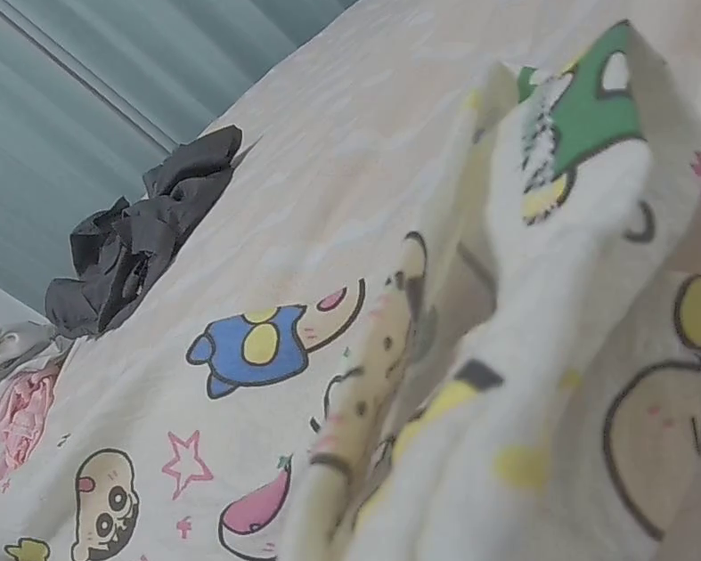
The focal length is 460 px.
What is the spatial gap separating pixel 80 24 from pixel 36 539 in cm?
176.1

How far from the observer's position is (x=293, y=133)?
50.3 cm

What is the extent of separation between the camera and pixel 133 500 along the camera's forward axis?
0.449 feet

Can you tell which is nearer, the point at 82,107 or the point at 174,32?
the point at 174,32

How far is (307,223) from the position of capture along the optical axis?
0.281 m

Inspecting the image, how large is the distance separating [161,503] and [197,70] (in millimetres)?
1634

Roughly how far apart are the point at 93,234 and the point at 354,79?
1.713 feet

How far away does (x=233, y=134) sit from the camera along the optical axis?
0.624m

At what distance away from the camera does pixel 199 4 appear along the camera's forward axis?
52.59 inches

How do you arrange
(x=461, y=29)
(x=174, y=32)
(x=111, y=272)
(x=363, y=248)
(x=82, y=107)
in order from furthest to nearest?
(x=82, y=107) → (x=174, y=32) → (x=111, y=272) → (x=461, y=29) → (x=363, y=248)

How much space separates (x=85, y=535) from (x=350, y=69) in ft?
1.701

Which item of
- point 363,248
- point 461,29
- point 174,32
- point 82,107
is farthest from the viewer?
point 82,107

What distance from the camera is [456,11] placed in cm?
35.0

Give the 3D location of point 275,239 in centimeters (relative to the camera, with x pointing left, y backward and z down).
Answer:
(5.0, -31.3, -2.8)

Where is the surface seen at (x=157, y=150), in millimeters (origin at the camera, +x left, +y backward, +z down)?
(730, -1705, -515)

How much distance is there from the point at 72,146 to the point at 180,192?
1.493m

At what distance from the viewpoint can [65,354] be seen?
0.769m

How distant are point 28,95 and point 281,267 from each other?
1905 mm

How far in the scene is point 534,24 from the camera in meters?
0.222

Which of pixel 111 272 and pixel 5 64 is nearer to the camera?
pixel 111 272

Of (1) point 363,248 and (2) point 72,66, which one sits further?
(2) point 72,66

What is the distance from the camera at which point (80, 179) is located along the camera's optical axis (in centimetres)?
182.1

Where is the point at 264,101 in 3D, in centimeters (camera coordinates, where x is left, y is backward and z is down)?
(16.2, -87.7, -34.5)
